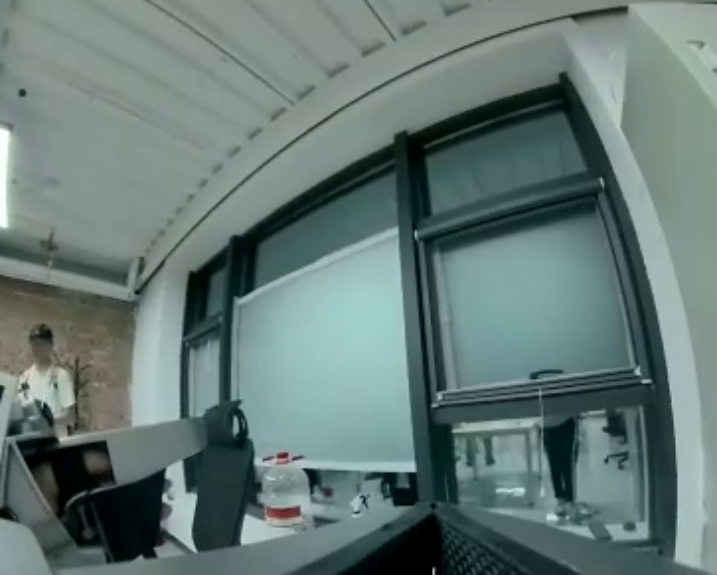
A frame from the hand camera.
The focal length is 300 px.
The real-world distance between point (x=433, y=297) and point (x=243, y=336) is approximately one hundred fifty-six centimetres.
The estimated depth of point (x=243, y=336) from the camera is two hundred twenty-five centimetres.
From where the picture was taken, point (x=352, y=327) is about one hundred fifty-eight centimetres away.
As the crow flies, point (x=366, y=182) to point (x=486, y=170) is seventy-eight centimetres.
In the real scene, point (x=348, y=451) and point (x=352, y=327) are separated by sixty-five centimetres, point to point.
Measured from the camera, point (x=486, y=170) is one hundred forty-six centimetres away.
